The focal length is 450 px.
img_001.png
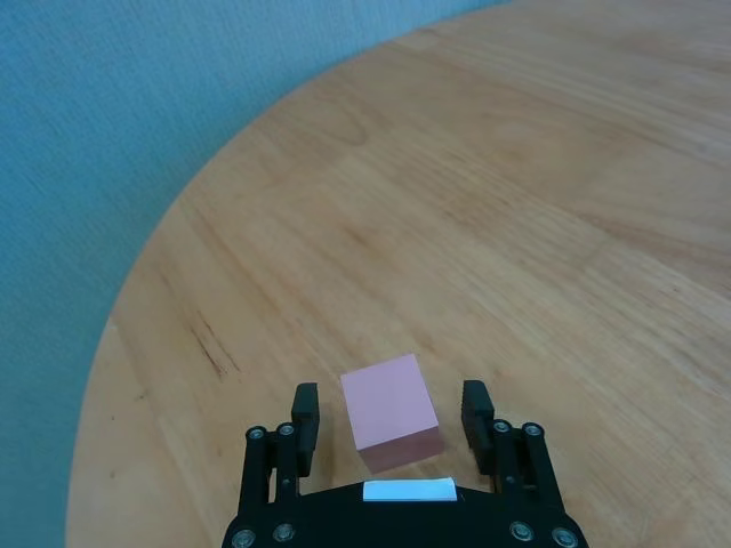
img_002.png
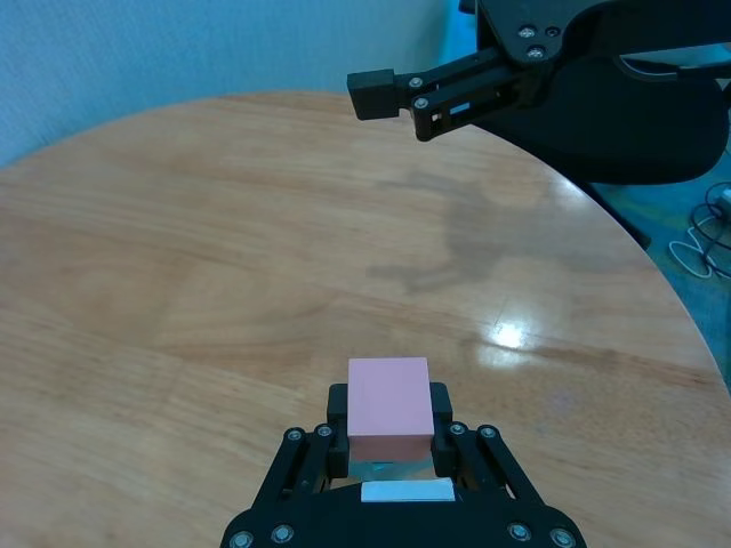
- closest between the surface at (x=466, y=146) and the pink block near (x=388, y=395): The pink block near (x=388, y=395)
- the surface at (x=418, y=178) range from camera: 371 mm
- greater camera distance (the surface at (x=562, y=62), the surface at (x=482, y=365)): The surface at (x=482, y=365)
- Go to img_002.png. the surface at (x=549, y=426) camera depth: 246 mm
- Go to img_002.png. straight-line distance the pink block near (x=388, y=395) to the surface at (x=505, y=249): 199 mm
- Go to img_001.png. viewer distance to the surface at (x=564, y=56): 333 mm
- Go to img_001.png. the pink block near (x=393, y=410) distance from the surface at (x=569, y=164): 189 mm
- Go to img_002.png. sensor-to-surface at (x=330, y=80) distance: 792 mm
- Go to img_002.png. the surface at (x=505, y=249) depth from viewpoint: 322 mm
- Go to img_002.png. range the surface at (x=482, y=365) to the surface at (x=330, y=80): 673 mm
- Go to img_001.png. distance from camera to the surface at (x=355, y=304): 230 mm
